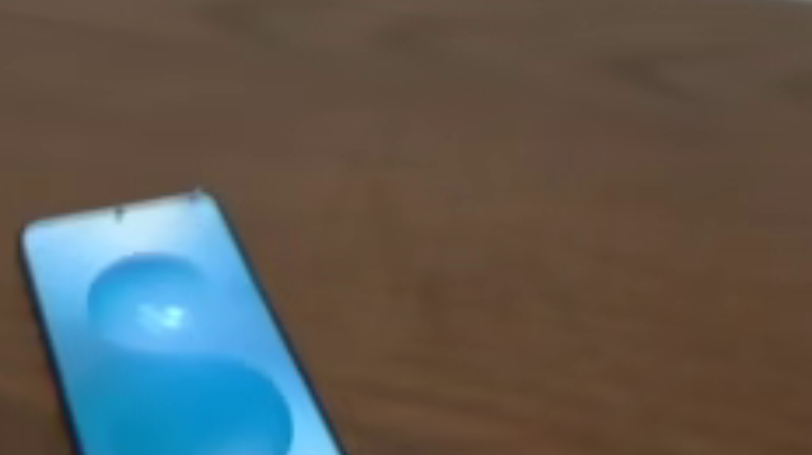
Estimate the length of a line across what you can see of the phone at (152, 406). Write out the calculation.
Physical span ~ 7.2 cm
Endpoints: (72, 429), (298, 365)
Span in the image = sqrt((298 - 72)**2 + (429 - 365)**2) = 235 px
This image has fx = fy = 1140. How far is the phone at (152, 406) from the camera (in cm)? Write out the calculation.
Depth = focal length * physical span / span in the image = 1140 * 7.2 / 235 = 34.9 cm
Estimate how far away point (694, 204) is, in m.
0.47
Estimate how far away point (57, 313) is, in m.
0.37
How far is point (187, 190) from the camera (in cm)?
44.1
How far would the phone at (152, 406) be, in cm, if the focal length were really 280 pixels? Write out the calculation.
Depth = focal length * physical span / span in the image = 280 * 7.2 / 235 = 8.6 cm
